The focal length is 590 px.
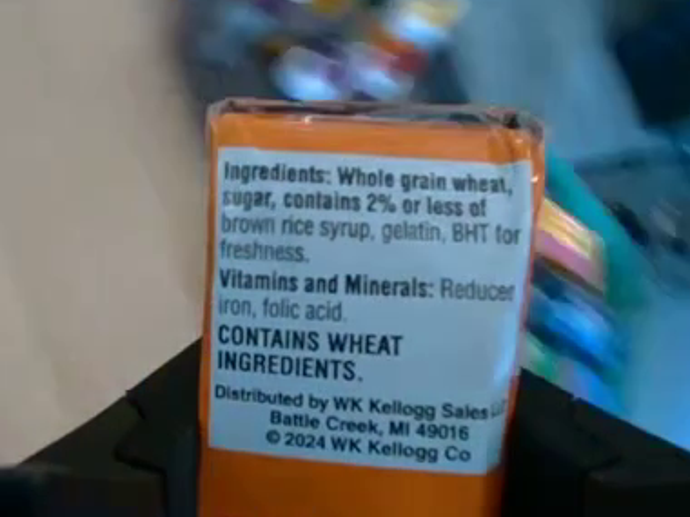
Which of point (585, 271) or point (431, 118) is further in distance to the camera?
point (585, 271)

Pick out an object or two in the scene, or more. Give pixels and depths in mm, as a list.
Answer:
- upright orange cereal box [360, 336]: 67 mm

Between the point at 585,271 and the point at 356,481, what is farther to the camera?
the point at 585,271

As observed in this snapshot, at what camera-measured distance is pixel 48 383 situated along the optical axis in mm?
301

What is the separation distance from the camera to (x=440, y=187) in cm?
6.8

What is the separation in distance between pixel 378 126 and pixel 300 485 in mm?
42

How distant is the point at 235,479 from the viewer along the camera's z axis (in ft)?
0.225

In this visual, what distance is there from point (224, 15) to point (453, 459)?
0.342m

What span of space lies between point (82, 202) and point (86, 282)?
49 mm

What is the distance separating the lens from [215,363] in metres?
0.068

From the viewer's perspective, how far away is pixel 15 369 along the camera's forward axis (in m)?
0.293

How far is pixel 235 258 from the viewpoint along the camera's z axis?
0.068 meters

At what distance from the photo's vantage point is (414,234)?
2.65 inches

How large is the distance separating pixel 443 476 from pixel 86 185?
325 millimetres

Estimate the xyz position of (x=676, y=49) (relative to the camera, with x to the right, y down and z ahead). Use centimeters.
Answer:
(133.5, -85.0, 252.9)

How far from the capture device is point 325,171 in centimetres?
6.7

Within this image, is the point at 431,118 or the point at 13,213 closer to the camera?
the point at 431,118

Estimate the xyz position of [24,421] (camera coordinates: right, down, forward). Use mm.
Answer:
(-167, 85, 290)
